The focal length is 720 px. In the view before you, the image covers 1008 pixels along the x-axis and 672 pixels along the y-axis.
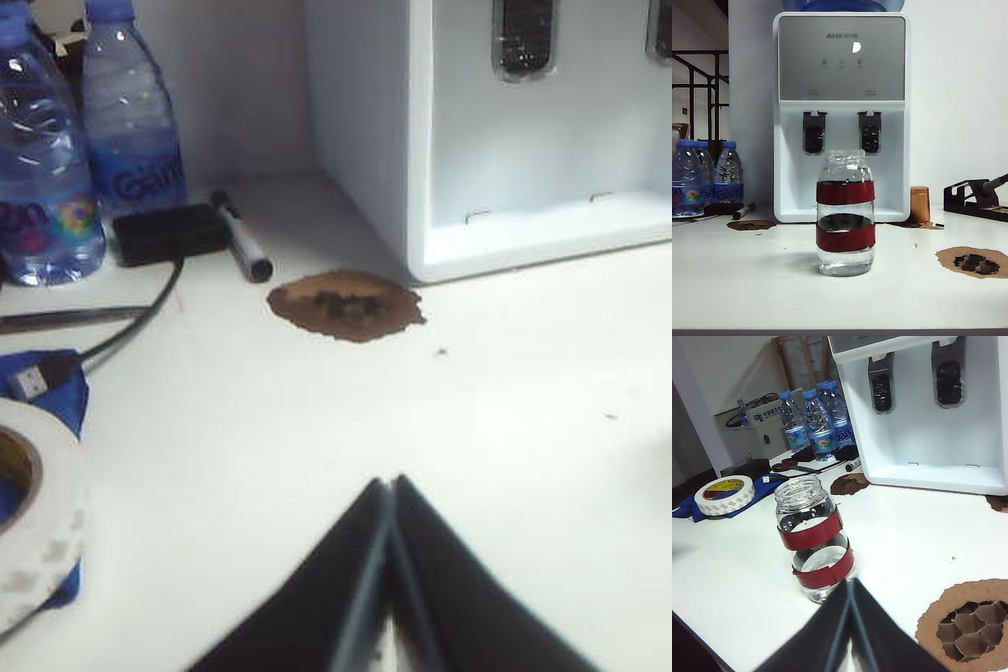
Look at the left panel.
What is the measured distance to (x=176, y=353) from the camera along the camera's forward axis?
41.9cm

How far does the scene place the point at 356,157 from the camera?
0.526 metres

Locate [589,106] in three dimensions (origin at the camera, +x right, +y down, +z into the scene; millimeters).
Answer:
(169, -153, 468)

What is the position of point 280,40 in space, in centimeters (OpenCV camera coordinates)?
(-4.6, -24.4, 59.6)

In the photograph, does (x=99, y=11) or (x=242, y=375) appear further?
(x=99, y=11)

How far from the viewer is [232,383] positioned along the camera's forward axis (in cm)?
39.2

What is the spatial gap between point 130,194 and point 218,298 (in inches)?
5.68

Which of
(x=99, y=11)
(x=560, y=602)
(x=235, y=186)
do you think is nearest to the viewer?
(x=560, y=602)

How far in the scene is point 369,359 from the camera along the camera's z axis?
402 mm

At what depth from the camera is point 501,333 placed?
41.6cm

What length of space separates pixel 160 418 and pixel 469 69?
0.269m

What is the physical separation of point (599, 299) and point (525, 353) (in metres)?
0.079

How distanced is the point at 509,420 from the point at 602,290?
0.148 m

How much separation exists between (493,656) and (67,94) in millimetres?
487

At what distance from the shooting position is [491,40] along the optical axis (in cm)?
40.6

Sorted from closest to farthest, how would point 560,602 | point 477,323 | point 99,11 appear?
point 560,602
point 477,323
point 99,11

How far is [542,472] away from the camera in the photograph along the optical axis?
0.324 meters

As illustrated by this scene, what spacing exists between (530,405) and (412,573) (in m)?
0.292

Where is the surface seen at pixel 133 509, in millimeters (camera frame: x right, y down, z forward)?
(-87, 75, 323)

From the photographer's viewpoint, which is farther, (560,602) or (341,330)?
(341,330)

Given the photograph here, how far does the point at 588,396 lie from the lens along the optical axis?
0.365 metres

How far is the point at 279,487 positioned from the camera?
328mm

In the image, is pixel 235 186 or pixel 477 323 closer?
pixel 477 323
